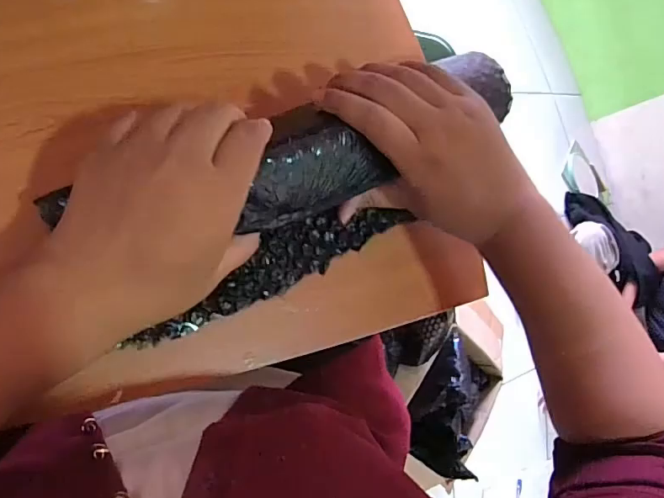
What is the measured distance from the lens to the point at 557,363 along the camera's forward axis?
0.34 metres

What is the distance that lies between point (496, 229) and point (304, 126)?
138 millimetres

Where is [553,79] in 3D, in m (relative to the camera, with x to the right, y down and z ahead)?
(0.822, -0.587, 1.650)

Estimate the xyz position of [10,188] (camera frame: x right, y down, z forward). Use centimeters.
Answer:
(-19.6, -4.3, 27.6)

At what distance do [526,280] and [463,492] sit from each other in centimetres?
118.8

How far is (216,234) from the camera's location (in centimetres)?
24.5

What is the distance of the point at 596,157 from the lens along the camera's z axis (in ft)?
5.59

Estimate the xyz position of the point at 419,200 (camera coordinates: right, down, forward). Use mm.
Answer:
(58, -32, 334)

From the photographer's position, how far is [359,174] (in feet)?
1.06

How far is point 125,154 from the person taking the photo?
0.751 feet

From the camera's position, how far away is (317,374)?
0.48 m

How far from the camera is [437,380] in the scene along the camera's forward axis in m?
0.87

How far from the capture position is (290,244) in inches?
13.88

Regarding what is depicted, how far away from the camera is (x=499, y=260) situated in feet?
1.13
